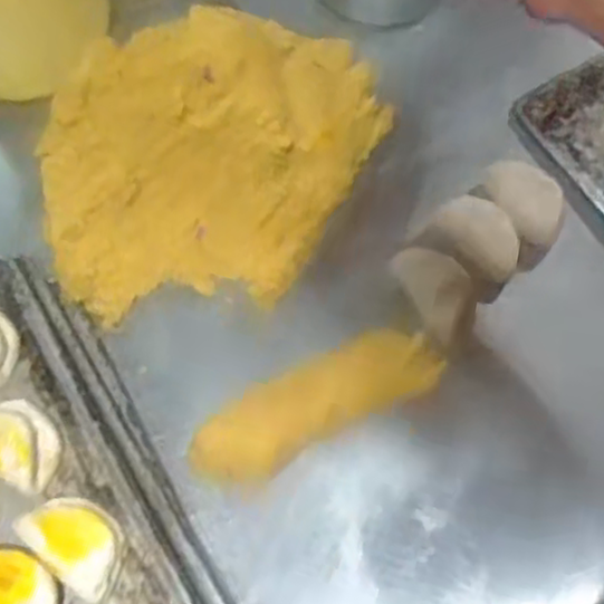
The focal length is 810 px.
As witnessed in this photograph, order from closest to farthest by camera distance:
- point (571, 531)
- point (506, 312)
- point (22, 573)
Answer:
point (22, 573), point (571, 531), point (506, 312)

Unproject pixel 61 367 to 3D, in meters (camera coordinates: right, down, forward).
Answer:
(-0.160, 0.044, 0.538)

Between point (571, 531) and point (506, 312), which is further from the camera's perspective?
point (506, 312)

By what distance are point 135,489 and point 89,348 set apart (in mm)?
115

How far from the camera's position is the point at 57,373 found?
0.54m

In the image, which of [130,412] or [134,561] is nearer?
[134,561]

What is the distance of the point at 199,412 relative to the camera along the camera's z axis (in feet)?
1.85

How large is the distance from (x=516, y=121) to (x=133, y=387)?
0.36 meters

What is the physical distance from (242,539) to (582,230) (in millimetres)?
325

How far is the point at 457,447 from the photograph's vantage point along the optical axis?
53.7 cm

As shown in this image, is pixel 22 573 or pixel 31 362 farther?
pixel 31 362

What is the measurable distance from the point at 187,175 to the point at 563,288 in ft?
0.92

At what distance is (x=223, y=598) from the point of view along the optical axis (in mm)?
489

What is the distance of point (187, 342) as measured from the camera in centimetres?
58.0

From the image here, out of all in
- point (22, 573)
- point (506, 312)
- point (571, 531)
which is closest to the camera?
point (22, 573)

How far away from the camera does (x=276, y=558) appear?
20.78 inches

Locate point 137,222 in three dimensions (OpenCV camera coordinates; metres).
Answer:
(-0.119, -0.057, 0.592)

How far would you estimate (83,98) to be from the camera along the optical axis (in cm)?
59.2

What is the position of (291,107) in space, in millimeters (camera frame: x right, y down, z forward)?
(-7, -139, 590)

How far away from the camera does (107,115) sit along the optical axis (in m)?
0.57

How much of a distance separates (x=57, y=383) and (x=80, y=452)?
52 millimetres

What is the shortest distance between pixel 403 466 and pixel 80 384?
22.1cm

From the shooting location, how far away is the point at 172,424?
56.1 cm
